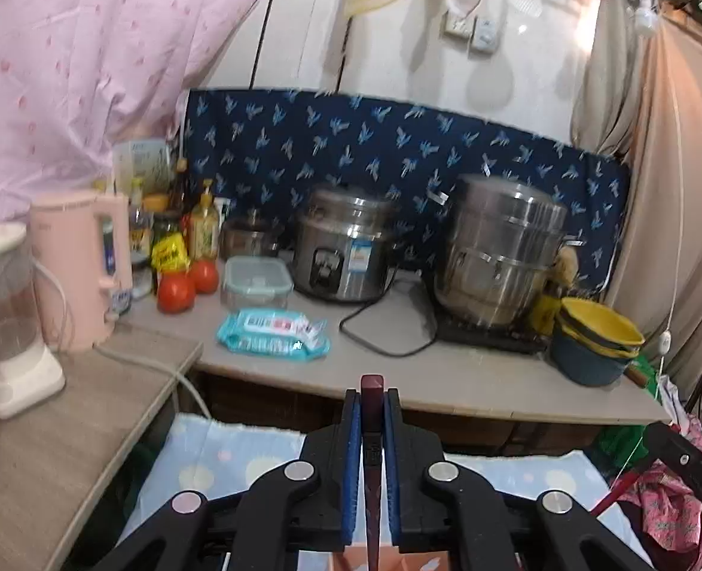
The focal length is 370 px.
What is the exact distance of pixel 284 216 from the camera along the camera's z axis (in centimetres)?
113.6

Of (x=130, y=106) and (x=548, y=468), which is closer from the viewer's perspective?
(x=548, y=468)

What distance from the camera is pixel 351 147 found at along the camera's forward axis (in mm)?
1018

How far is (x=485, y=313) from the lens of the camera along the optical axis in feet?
2.571

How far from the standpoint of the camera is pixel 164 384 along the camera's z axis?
1.551 ft

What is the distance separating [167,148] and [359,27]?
719mm

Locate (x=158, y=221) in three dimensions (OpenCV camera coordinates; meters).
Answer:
(-0.497, -0.169, 0.847)

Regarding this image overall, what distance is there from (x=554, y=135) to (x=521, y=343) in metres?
0.776

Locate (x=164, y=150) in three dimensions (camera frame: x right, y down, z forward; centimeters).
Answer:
(-58.8, -42.5, 99.3)

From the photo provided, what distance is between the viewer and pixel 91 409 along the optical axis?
0.386 m

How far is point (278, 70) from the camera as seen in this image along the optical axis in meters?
1.042

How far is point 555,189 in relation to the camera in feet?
3.313

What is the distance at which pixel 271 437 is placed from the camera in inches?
19.03

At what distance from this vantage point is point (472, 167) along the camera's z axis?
3.303ft

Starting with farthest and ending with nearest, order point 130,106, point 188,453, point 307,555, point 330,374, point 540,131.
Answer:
point 540,131
point 130,106
point 330,374
point 188,453
point 307,555

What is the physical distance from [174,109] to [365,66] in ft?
1.995

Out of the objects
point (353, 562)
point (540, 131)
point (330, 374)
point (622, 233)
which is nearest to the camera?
point (353, 562)

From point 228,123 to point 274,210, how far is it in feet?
1.051

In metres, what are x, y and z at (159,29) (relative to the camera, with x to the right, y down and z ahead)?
(-0.498, -0.657, 0.677)

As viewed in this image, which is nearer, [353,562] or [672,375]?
[353,562]

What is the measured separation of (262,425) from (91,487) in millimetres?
466

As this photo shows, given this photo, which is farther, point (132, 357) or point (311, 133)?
point (311, 133)

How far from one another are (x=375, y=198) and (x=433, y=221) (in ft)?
1.035
